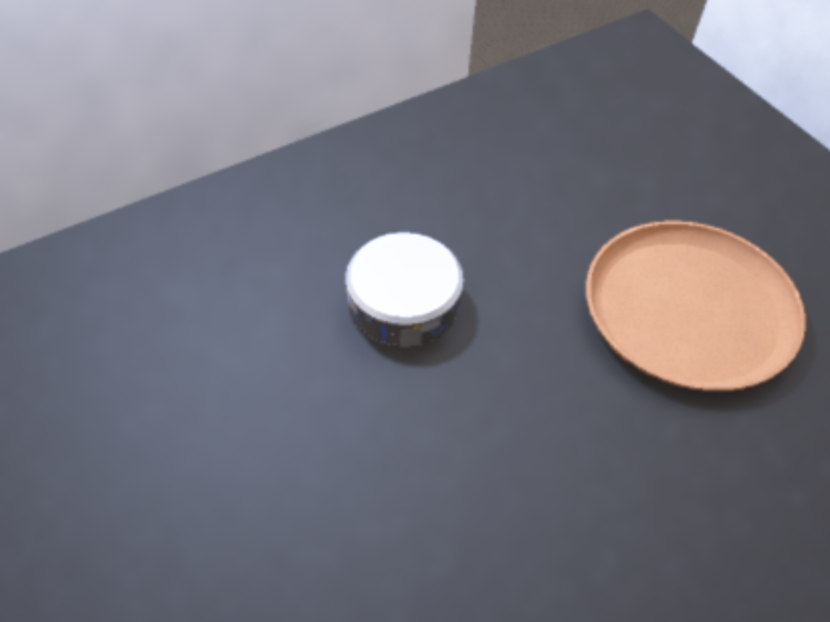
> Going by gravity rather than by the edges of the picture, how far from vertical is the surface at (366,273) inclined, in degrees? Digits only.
90
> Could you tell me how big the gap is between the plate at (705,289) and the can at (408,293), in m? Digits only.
0.092
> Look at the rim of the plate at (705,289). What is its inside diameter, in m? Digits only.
0.150
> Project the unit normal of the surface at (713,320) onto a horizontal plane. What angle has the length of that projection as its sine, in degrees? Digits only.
0
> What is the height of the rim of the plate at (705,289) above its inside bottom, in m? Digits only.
0.012
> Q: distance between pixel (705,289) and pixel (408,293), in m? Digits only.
0.230
